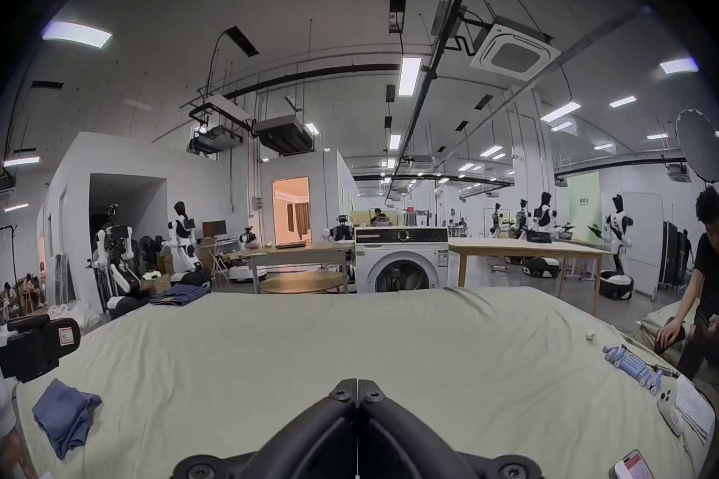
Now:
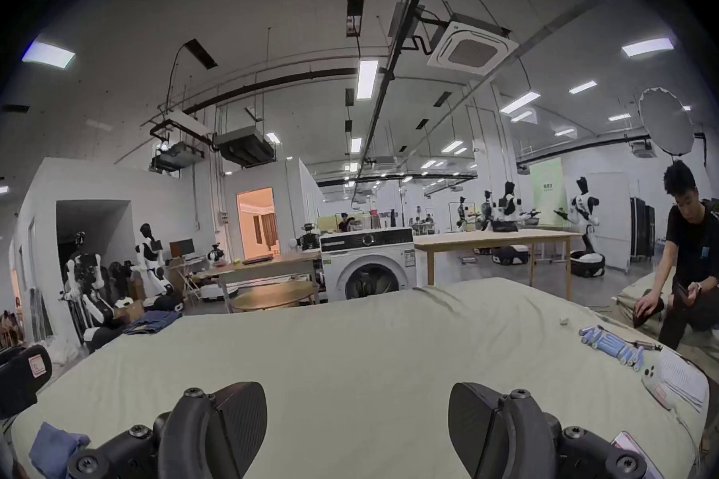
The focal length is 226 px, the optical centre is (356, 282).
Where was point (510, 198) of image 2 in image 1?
[545, 209]
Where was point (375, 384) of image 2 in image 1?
[401, 376]
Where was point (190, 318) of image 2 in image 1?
[219, 295]
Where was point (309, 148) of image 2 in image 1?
[348, 141]
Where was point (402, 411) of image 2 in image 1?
[426, 405]
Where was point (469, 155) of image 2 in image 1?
[508, 161]
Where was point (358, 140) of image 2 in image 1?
[397, 137]
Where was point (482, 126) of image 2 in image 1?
[522, 133]
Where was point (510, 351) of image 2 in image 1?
[536, 359]
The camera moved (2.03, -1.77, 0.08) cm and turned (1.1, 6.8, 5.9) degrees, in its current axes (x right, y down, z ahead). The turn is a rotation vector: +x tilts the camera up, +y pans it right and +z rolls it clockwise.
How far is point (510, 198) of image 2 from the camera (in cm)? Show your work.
In image 1: (545, 209)
Lens distortion: too large to triangulate
Depth ≈ 332.0 cm
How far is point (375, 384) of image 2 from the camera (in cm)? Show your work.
In image 1: (401, 376)
Lens distortion: small
With the camera's turn undone = (401, 376) rotated by (-1.1, -6.8, -5.9) degrees = (383, 376)
Disparity in x = 383 − 375 = 8 px, too small to triangulate
Depth ≈ 41.5 cm
